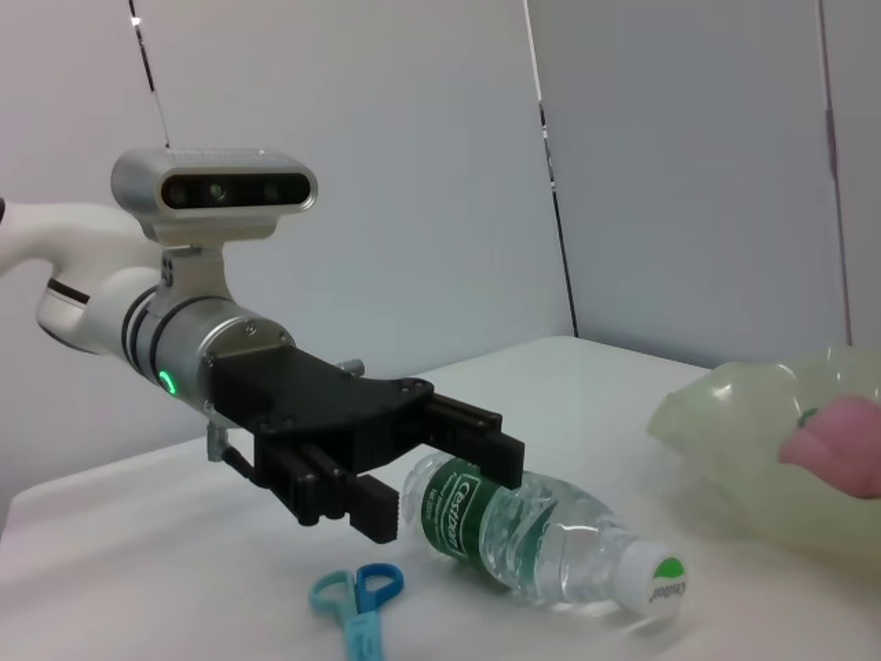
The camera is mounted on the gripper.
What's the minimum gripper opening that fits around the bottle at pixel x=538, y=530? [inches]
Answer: roughly 2.5 inches
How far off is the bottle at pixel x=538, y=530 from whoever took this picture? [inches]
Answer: The bottle at pixel x=538, y=530 sits about 16.2 inches away.
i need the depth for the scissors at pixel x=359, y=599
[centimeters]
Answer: I'd estimate 45.8 centimeters.
